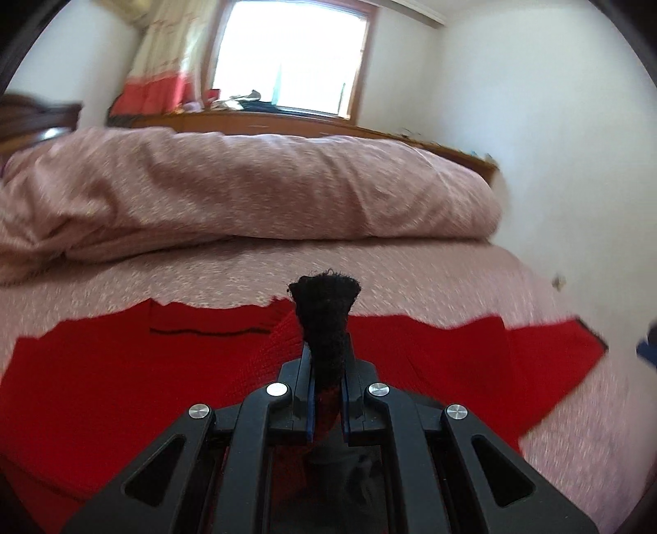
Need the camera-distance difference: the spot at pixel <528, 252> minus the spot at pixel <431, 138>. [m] -0.83
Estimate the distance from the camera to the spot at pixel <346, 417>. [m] 0.07
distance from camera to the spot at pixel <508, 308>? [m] 0.33
